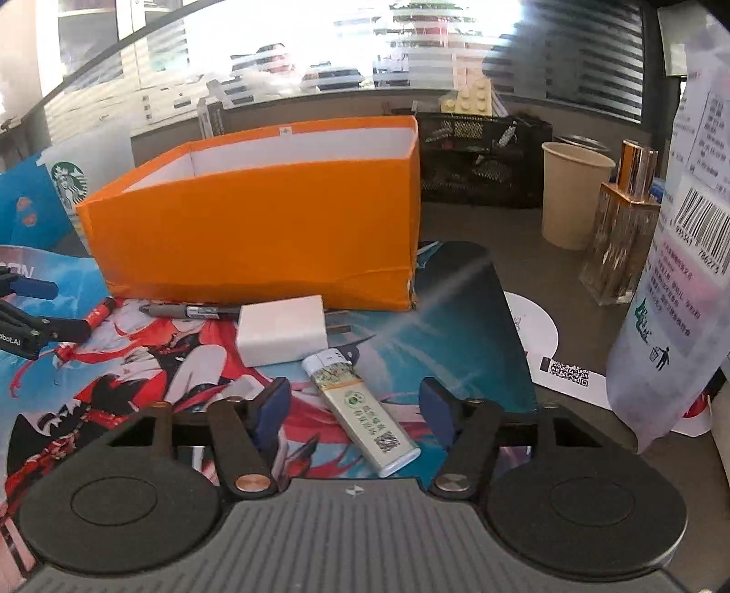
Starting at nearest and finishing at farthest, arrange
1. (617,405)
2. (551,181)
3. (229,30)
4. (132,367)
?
(617,405), (132,367), (551,181), (229,30)

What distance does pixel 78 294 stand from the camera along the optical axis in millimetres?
307

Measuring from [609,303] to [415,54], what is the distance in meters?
0.399

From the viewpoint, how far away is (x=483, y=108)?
1.241 ft

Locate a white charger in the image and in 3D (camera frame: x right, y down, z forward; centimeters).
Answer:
[283, 330], at (-4.0, 1.6, 19.5)

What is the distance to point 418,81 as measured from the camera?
0.402 metres

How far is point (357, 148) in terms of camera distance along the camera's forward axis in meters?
0.351

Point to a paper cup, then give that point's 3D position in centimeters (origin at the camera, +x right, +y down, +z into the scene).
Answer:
[572, 191], at (20.2, -10.2, 25.2)

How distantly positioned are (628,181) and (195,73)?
63.1 centimetres

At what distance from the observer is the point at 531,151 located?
0.326m

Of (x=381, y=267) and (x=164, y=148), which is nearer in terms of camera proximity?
(x=381, y=267)

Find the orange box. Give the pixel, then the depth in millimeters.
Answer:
[255,228], 205 millimeters

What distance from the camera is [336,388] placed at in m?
0.176

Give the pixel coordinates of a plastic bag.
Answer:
(684, 228)

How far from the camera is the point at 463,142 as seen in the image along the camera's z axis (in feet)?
1.171

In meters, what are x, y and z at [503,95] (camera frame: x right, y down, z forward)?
(0.210, -0.287, 0.374)

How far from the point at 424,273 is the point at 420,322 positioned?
59mm

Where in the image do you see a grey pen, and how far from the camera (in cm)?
(191, 312), 24.2 cm

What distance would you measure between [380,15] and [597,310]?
455 millimetres

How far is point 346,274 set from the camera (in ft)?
0.712

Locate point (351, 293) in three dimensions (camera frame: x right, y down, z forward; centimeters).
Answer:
(0.0, -0.6, 22.5)

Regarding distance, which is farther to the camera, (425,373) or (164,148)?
(164,148)

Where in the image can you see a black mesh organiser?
(474, 155)
